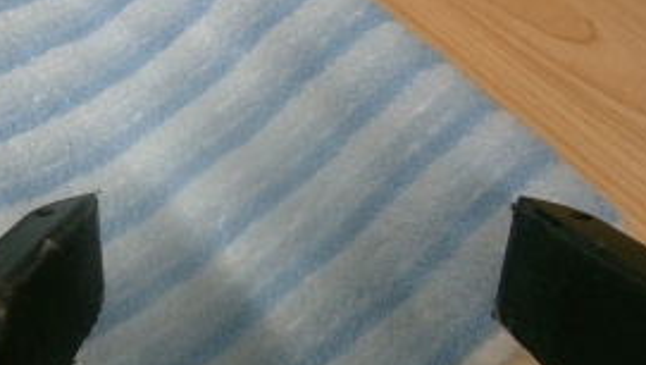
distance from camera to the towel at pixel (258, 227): 14 cm
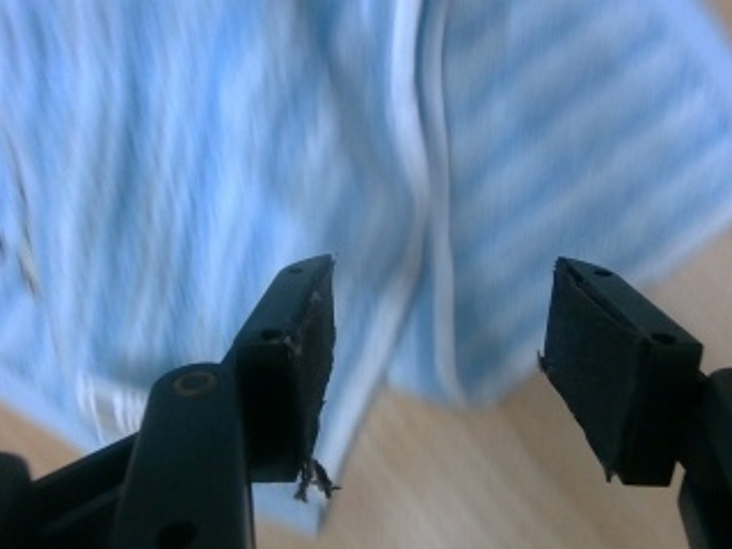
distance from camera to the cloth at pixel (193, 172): 17 cm
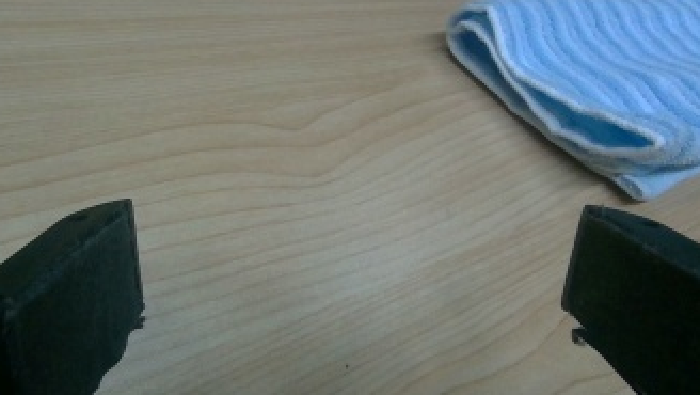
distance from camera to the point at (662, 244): 8 cm
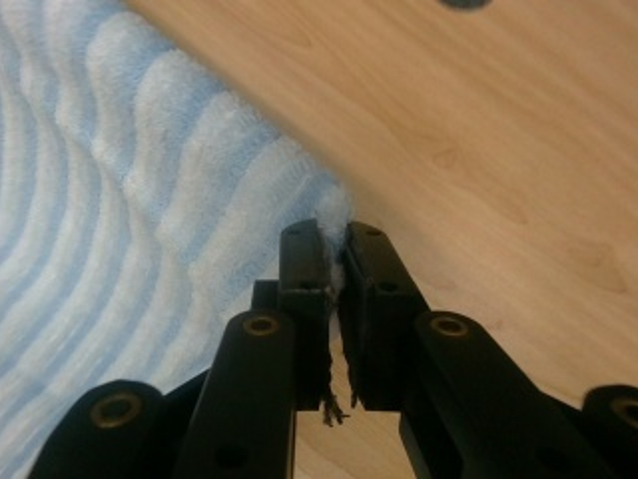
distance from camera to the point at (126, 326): 21 cm
